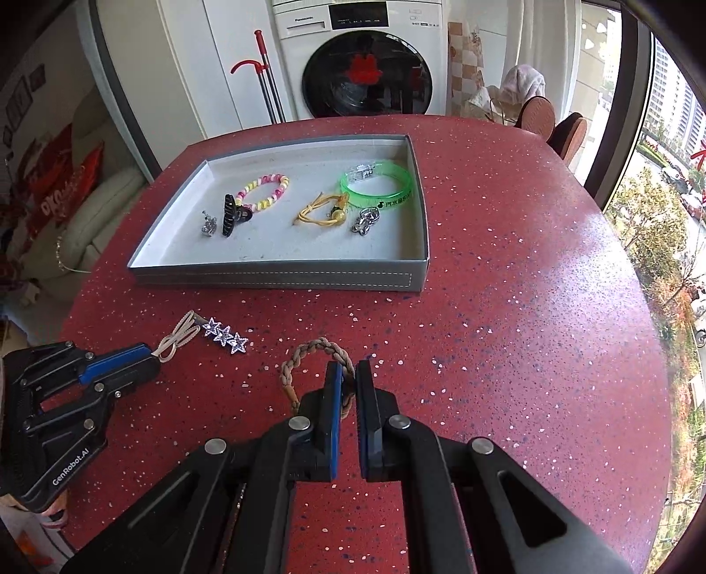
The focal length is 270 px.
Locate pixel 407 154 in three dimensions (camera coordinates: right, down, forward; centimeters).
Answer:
(7.3, -17.2, 27.8)

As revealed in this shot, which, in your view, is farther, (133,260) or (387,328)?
(133,260)

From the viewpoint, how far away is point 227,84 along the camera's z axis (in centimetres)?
77.1

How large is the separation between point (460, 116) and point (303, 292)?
45.35 inches

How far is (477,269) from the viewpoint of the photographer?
207 mm

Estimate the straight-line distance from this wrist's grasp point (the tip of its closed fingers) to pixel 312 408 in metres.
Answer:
0.042

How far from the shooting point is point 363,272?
0.186 metres

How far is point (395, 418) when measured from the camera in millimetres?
79

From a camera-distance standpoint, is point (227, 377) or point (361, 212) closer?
point (227, 377)

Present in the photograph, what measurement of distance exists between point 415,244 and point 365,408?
0.163 m

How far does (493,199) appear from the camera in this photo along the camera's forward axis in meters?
0.254

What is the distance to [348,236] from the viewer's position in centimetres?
23.5

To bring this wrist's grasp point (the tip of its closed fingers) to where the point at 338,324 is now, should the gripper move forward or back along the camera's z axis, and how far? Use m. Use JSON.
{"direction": "forward", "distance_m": 0.067}

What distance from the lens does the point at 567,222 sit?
0.741 ft

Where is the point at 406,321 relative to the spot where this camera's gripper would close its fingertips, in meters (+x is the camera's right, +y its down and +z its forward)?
(0.042, -0.022, 0.061)

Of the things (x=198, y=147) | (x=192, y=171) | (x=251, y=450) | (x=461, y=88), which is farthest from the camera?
(x=461, y=88)

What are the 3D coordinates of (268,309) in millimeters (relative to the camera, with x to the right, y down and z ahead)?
(-61, 6, 209)

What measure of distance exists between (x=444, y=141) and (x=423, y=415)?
36.9 centimetres

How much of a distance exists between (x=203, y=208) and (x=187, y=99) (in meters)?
0.683

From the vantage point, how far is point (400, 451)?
0.071m

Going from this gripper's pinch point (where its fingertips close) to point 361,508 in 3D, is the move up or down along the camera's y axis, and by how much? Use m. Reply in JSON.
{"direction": "down", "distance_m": 0.086}

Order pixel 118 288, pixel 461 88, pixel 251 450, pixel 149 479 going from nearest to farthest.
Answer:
pixel 251 450 < pixel 149 479 < pixel 118 288 < pixel 461 88

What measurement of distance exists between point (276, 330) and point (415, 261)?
0.112m

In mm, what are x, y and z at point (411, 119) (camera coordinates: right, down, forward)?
(115, -320, 390)

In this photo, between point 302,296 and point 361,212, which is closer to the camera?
point 302,296

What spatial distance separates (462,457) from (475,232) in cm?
21.7

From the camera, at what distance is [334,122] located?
0.405 m
